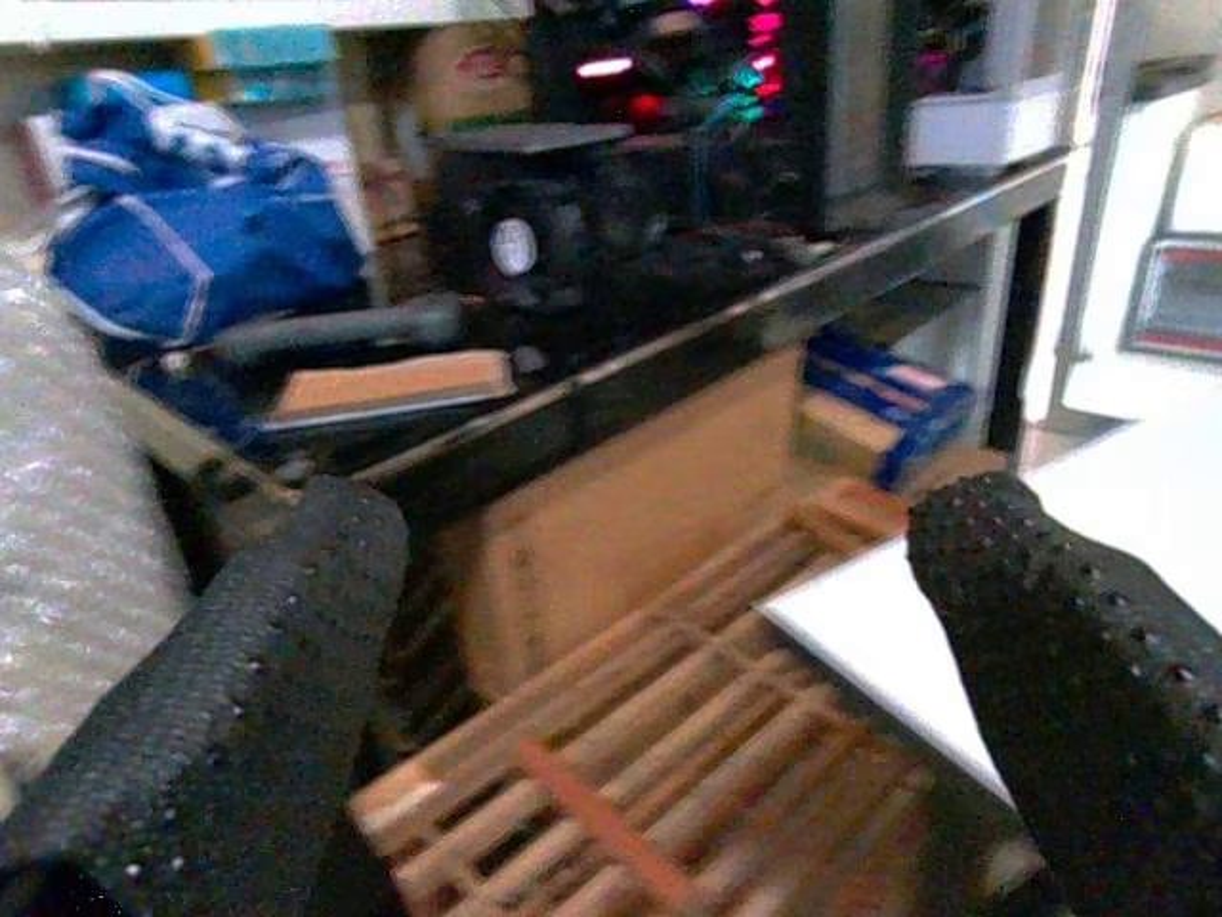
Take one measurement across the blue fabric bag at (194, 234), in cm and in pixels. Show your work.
Actual size ≈ 20.4 cm
Endpoints: (147, 341), (236, 142)
Size in pixels = √((236 - 147)² + (341 - 142)²) = 218 px
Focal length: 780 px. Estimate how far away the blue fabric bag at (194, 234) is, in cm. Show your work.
Distance = focal length × actual size / size in pixels = 780 × 20.4 / 218 = 73.0 cm
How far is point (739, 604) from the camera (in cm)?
63.4
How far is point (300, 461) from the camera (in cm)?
47.0
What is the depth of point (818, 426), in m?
0.890
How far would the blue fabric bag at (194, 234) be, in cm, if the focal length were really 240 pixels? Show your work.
Distance = focal length × actual size / size in pixels = 240 × 20.4 / 218 = 22.5 cm
